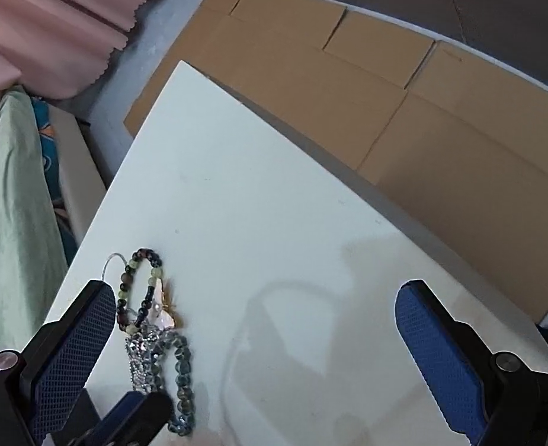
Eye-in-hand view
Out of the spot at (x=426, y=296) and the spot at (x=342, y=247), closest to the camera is the spot at (x=426, y=296).
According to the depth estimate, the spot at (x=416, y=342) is 9.9 cm from the camera.
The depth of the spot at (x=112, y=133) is 134.6 cm.
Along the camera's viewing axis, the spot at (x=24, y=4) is 99.0 cm out.
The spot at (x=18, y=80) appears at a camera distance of 115.4 cm.
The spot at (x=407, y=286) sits 10.7 cm from the camera.
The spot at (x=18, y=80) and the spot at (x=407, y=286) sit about 162.5 cm from each other.
